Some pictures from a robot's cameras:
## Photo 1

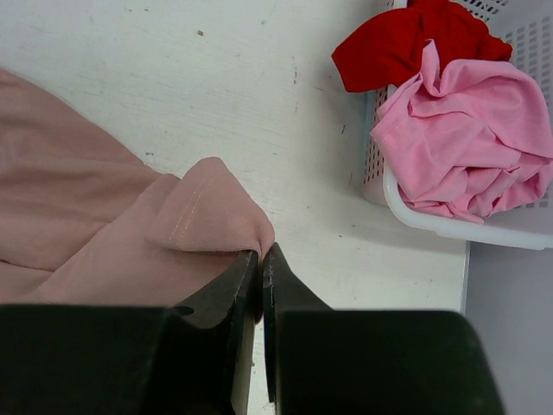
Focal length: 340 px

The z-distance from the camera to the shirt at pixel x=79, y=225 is 11.3 inches.
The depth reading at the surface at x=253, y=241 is 5.8 inches.
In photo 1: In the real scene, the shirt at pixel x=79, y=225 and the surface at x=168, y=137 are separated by 4.6 inches, point to point.
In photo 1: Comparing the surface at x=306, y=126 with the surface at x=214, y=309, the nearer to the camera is the surface at x=214, y=309.
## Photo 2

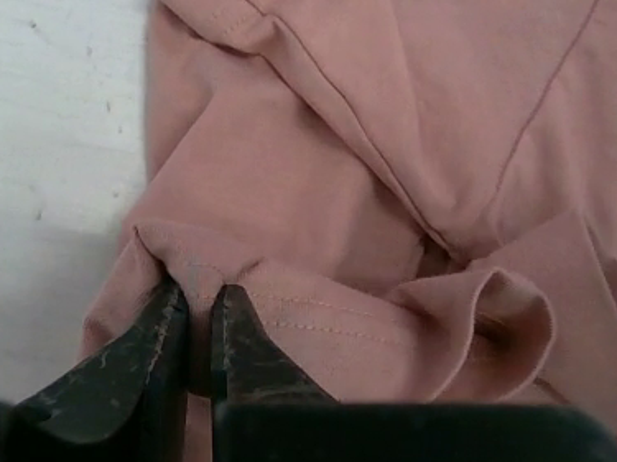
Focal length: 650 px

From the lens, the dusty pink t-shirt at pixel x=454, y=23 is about 8.7 inches away.
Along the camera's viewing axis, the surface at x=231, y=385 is 3.4 inches out.
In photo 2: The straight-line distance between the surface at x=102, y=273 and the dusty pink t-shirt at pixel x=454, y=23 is 5.6 inches.
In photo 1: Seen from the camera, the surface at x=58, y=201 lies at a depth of 11.5 inches.
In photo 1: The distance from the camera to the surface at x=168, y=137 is 13.2 inches.
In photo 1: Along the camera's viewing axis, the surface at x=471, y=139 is 11.8 inches out.
